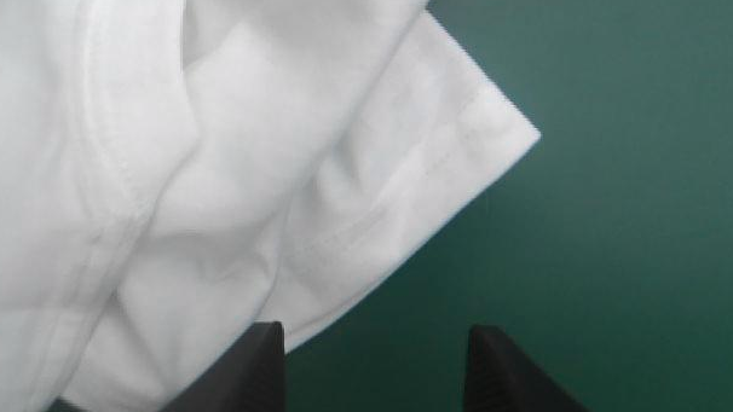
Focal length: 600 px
In this picture, the white T-shirt at column 231, row 132 is left of the gripper or right? left
For pointing straight at the white T-shirt at column 231, row 132, is the needed shift up or down in the camera frame? up
With 2 centimetres more along my pointing direction, would I still be short of the white T-shirt at column 231, row 132? yep
